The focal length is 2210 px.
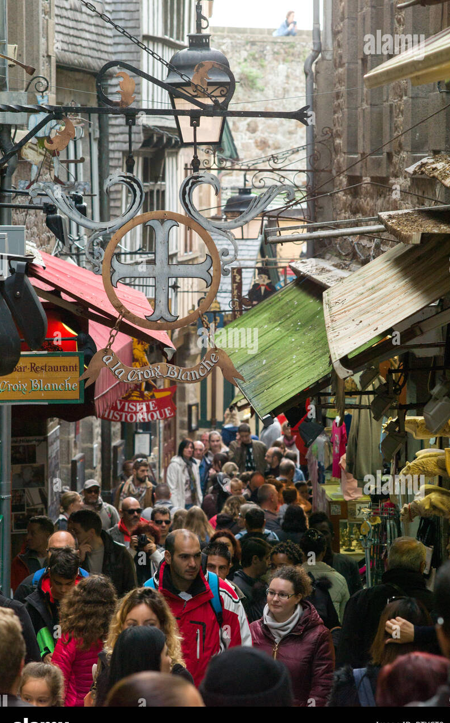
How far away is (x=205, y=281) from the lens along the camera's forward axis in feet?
49.5

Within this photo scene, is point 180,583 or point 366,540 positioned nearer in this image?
point 180,583

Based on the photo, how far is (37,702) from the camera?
399 inches

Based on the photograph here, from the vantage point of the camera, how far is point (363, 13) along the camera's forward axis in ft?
83.2

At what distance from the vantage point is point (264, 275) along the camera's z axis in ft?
163

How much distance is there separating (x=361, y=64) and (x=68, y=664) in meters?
15.8

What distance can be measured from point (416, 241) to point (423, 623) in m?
2.82

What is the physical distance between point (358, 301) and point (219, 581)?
2.68 meters

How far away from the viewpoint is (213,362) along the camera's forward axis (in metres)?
15.1

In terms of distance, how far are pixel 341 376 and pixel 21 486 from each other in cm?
1241

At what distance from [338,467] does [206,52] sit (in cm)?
928

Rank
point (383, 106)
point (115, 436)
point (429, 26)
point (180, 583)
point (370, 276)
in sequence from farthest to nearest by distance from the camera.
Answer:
point (115, 436) → point (383, 106) → point (429, 26) → point (370, 276) → point (180, 583)

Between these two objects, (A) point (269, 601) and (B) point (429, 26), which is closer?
(A) point (269, 601)

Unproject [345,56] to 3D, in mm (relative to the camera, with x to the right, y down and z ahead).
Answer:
(1491, -3763, 27270)

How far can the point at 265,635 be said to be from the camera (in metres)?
13.0

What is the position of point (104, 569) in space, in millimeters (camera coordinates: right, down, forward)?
(-968, 1665, 17702)

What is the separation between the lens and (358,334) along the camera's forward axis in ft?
43.6

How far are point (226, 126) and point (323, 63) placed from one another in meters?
30.8

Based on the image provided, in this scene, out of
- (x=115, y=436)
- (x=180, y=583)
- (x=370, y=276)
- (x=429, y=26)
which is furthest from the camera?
(x=115, y=436)

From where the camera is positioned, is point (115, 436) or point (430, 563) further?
point (115, 436)

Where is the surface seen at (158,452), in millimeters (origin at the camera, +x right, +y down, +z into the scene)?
(-1580, 2155, 52374)

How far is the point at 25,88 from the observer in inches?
1020
